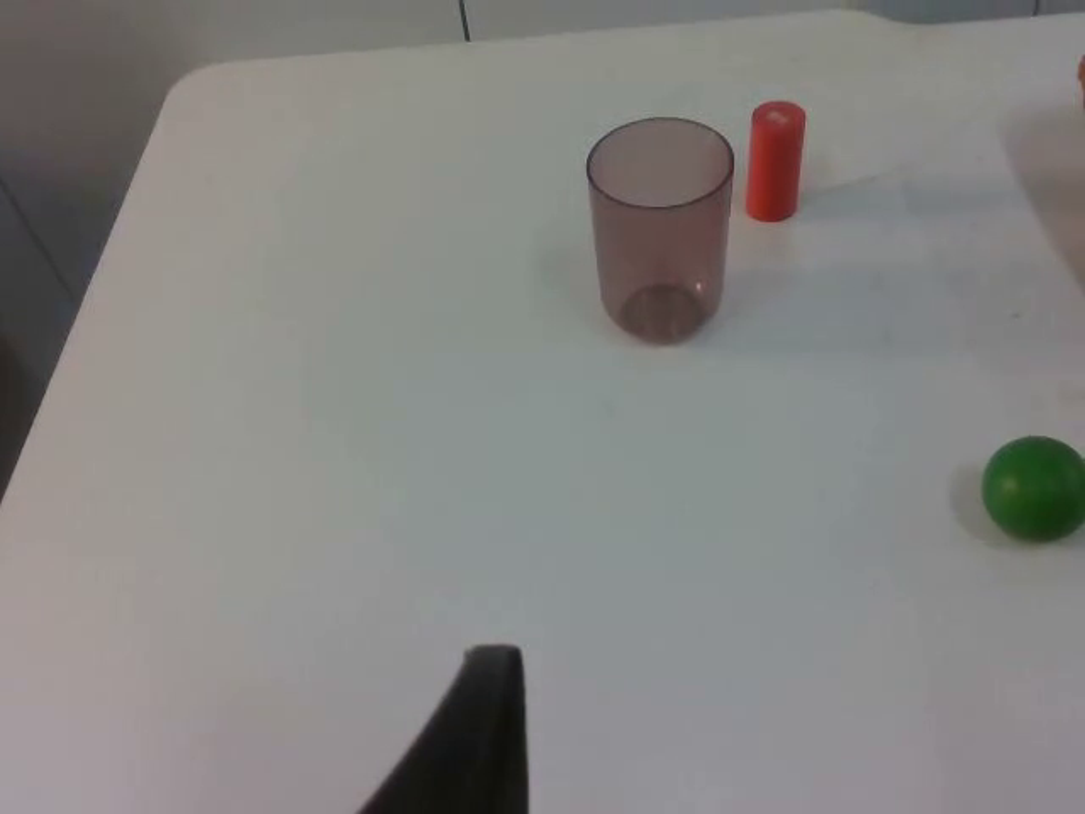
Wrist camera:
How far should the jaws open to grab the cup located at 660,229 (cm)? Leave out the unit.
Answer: 6.4
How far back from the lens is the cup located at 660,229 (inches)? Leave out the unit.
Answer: 18.9
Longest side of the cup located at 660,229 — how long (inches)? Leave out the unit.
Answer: 4.4
